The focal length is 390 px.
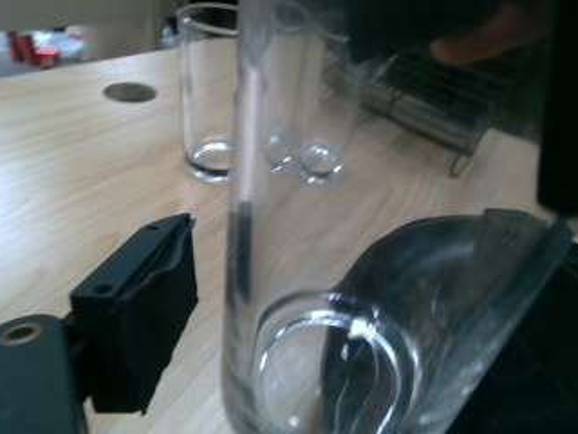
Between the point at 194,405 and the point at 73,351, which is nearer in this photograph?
the point at 73,351

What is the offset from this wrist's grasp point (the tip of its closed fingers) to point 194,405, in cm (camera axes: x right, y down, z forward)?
(-5.5, 7.4, 5.7)

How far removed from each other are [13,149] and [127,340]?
0.954 feet

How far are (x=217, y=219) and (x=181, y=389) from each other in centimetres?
11.7

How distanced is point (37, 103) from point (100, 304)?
14.00 inches

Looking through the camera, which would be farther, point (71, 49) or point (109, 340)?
point (71, 49)

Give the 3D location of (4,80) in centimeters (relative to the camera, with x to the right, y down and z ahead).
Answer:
(-26.0, -12.5, 36.9)

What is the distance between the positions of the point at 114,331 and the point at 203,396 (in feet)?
0.40

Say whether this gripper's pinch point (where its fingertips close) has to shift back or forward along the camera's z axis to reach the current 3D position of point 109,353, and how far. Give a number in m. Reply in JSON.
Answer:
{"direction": "back", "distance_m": 0.045}

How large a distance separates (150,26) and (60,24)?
395 mm

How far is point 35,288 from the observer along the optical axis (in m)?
0.20

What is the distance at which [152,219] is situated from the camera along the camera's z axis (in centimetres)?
25.6

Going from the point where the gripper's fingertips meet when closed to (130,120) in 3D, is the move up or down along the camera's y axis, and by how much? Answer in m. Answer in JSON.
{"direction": "up", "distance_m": 0.092}

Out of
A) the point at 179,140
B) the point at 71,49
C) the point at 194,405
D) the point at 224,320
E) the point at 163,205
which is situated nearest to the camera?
the point at 194,405

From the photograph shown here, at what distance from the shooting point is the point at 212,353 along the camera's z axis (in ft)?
0.62

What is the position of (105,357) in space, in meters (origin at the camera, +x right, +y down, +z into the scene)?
(-0.031, 0.024, 0.068)

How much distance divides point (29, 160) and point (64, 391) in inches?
11.28

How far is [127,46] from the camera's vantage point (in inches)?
75.27

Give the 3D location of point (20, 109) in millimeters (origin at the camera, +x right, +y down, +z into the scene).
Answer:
(-223, -90, 335)

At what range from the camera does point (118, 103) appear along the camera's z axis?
370mm

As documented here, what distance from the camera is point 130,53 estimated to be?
1.92 meters

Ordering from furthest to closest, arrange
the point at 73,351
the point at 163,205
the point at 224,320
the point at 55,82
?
the point at 55,82 → the point at 163,205 → the point at 224,320 → the point at 73,351

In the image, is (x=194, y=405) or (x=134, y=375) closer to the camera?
(x=134, y=375)

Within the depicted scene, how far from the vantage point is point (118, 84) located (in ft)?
1.32

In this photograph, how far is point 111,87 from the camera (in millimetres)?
394

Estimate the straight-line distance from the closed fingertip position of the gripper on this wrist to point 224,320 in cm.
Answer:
10.8

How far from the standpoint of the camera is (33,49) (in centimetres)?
193.8
